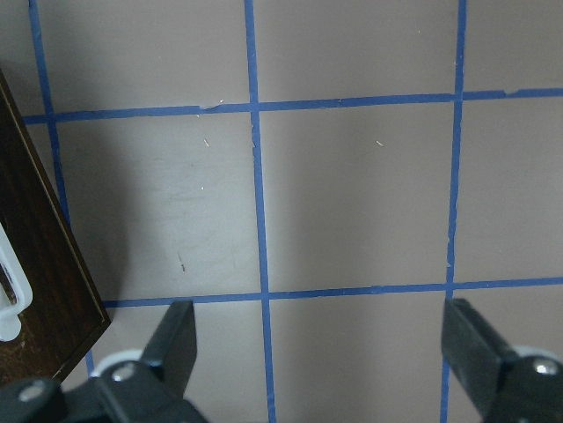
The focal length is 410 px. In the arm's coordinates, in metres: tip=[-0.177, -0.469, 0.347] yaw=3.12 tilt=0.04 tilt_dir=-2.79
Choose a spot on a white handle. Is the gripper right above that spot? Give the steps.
White handle: at (24, 291)
Spot straight below the gripper: (295, 187)
Error right in the image ≈ -0.239 m
Error up in the image ≈ -0.064 m
Image right, in the arm's axes = (cos(yaw), sin(yaw)) = (cos(3.12), sin(3.12)) = (-1.000, 0.022)
Image up, in the arm's axes = (-sin(yaw), cos(yaw)) = (-0.022, -1.000)
Move = error right · image right + error up · image up = -0.239 · (-1.000, 0.022) + (-0.064) · (-0.022, -1.000) = (0.240, 0.059) m
Goal = tip + move = (-0.177, -0.469) + (0.240, 0.059) = (0.063, -0.410) m
Length of the move = √(0.240² + 0.059²) = 0.247 m
Lined up (within 0.02 m)? 0.247 ≥ 0.02, so no
